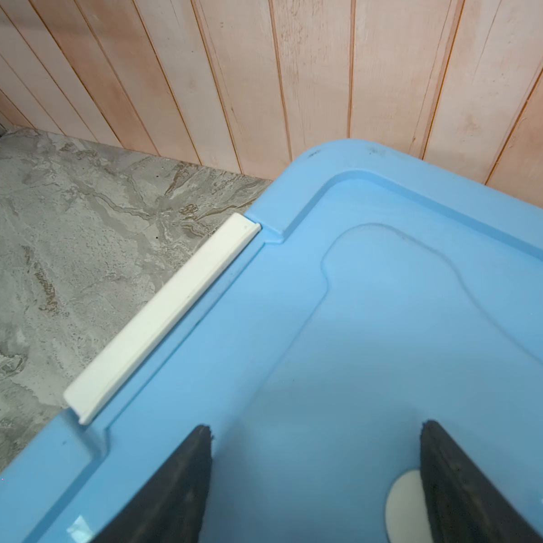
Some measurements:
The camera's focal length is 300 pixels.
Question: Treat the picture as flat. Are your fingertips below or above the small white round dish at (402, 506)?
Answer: above

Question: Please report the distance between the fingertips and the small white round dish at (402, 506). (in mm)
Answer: 31

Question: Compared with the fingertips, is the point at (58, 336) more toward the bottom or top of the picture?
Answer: top

